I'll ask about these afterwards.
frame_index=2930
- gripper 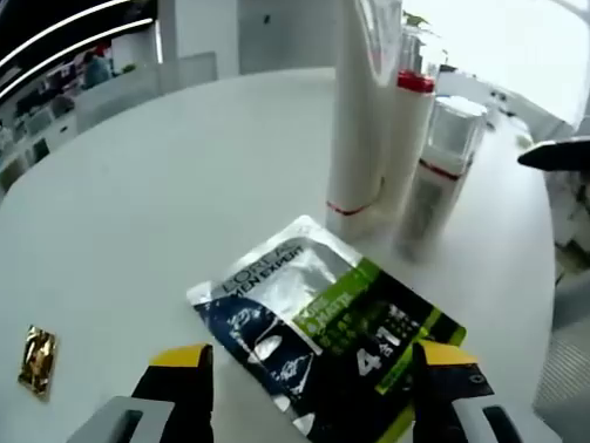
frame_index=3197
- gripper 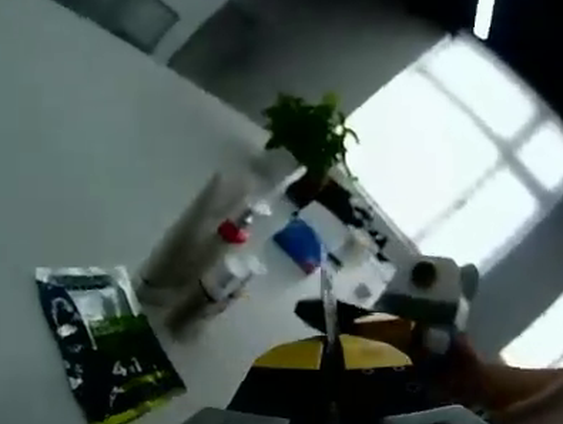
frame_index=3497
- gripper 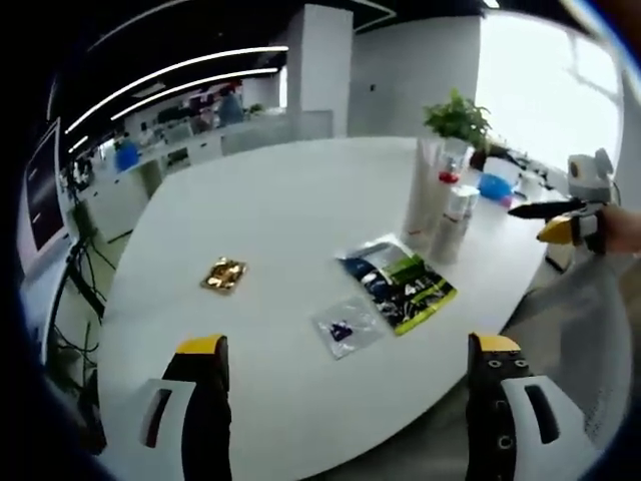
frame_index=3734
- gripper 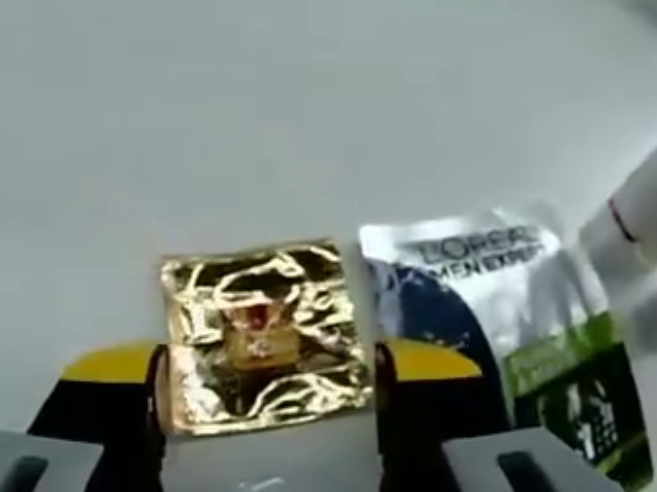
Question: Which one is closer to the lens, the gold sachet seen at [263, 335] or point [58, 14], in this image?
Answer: Looks like the gold sachet seen at [263, 335].

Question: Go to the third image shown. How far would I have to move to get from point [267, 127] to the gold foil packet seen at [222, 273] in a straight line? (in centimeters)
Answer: Close to 109.0 cm.

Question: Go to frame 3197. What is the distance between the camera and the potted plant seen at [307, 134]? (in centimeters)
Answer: Close to 98.3 cm.

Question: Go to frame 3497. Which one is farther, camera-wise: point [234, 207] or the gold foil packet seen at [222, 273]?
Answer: Probably point [234, 207].

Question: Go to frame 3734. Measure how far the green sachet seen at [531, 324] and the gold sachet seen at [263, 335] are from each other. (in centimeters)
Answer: Somewhere around 10.7 cm.

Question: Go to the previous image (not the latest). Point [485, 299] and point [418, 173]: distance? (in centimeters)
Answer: Estimated: 21.2 cm.

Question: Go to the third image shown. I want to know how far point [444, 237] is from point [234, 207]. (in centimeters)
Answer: Approximately 44.1 cm.

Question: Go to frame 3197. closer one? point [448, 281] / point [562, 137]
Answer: Point [448, 281].

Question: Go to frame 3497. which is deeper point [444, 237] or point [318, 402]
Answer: Farther: point [444, 237]

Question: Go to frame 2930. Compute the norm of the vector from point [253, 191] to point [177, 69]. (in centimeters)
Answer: Just about 173.6 cm.

